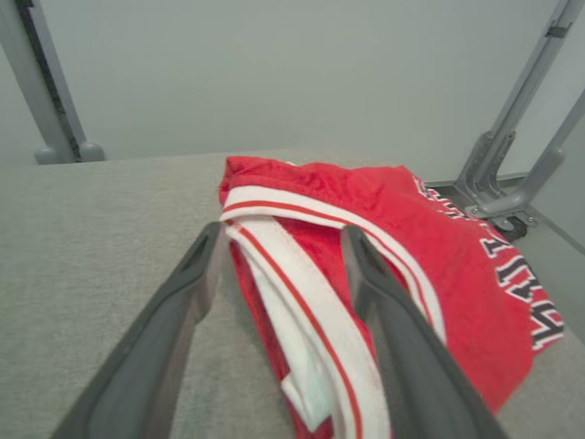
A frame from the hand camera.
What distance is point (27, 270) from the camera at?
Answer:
Its depth is about 0.196 meters.
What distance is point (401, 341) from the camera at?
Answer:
Its depth is about 0.069 meters.
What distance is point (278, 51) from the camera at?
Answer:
Its depth is about 0.546 meters.
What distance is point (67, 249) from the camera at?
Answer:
Its depth is about 0.214 meters.
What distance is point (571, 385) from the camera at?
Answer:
Its depth is about 0.186 meters.
